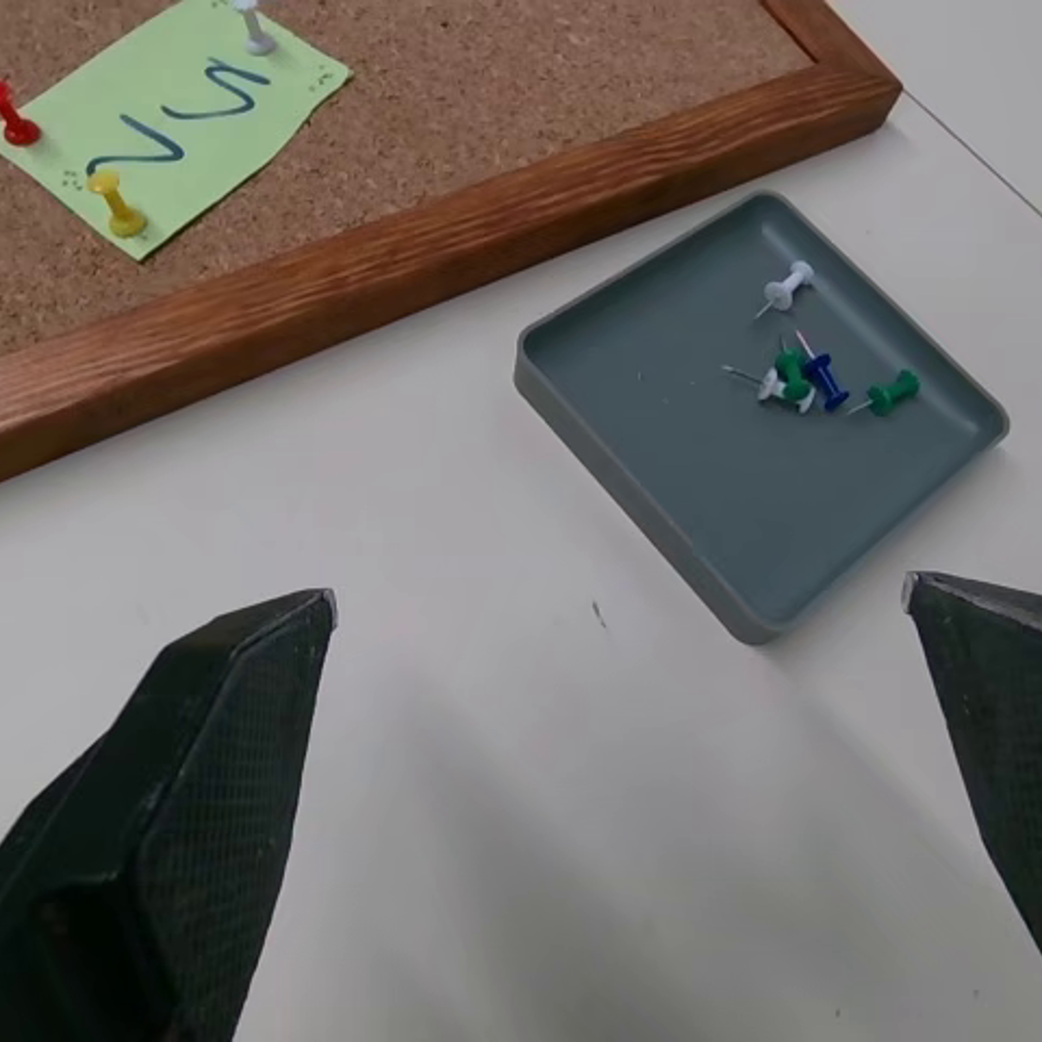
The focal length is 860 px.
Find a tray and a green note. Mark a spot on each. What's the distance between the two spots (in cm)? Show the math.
Tray: pixel (663, 469), depth ≈ 20.1 cm
Green note: pixel (161, 122), depth ≈ 20.6 cm
Gap in the image plane ≈ 14.8 cm
Depth gap = 20.6 - 20.1 = 0.5 cm
Total distance = √(gap in the image plane² + depth gap²) = √(14.8² + 0.5²) = 14.8 cm
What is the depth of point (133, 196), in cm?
19.6
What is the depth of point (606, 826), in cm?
16.9
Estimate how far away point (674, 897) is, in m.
0.166
